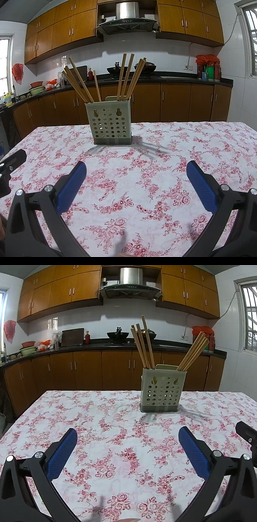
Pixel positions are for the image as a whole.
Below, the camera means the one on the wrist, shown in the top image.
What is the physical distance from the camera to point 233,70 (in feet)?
3.743

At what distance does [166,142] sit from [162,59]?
1.844 m

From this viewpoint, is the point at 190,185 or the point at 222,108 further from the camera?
the point at 222,108

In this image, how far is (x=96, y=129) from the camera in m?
0.375

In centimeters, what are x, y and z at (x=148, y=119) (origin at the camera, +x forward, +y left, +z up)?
(160.6, -25.9, 12.0)

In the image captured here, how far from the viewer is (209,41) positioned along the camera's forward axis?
4.039 ft

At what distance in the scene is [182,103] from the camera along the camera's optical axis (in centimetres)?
147.1

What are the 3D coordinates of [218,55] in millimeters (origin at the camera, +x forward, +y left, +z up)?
(1406, -1554, 1303)

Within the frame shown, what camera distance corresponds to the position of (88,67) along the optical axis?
1864 millimetres

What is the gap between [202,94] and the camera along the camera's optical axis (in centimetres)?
138.5

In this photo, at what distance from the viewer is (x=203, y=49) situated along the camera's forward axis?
1529 mm

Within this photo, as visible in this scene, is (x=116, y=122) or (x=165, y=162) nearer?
(x=165, y=162)

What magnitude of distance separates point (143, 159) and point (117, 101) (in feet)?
0.568

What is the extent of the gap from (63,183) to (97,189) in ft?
0.603

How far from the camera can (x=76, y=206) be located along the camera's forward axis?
188 millimetres

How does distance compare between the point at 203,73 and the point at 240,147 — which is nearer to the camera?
the point at 240,147

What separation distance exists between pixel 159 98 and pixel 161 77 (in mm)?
385
